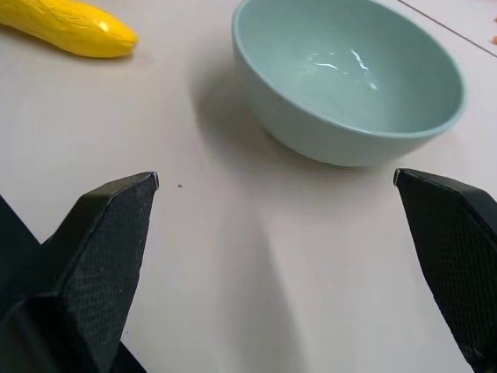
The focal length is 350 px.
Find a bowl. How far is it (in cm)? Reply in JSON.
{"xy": [347, 69], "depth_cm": 24.6}
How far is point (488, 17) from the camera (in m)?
0.420
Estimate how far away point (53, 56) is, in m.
0.227
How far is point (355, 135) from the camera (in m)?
0.147
